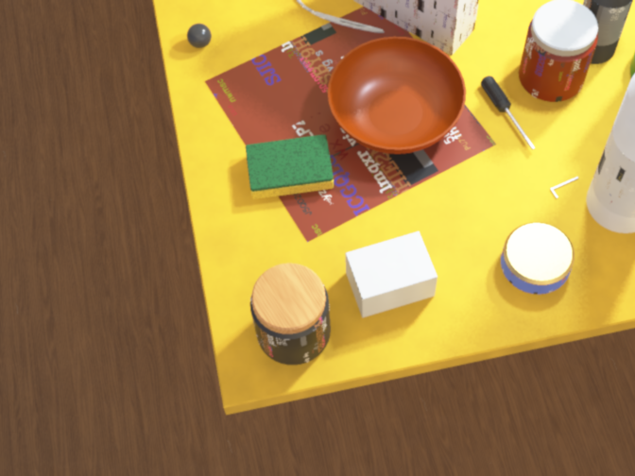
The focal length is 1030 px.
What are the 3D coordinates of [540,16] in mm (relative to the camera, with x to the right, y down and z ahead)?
(282, -281, 1304)

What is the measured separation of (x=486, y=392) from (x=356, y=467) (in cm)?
29.9

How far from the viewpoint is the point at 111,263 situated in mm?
2207

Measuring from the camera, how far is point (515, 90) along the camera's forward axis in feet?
4.558

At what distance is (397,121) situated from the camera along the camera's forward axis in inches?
53.83

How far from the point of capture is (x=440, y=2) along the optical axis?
4.413 ft

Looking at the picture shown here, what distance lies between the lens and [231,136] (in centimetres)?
137.2

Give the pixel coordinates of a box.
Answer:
(390, 274)

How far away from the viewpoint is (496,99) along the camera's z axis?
1.363 meters

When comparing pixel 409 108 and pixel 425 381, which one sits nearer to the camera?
pixel 409 108

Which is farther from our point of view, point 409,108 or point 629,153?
point 409,108

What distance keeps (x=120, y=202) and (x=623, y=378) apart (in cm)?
112.8

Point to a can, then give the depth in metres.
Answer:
[537,258], 1.232 metres

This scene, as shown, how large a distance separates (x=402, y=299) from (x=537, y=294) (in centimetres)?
16.5

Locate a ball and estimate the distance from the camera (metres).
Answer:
[198, 35], 1.414 metres

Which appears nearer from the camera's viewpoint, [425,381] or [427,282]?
[427,282]

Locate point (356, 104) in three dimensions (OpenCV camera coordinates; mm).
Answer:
(53, -179, 1378)

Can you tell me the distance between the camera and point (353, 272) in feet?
3.971

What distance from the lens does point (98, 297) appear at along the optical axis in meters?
2.171

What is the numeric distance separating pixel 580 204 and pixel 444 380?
2.706 ft
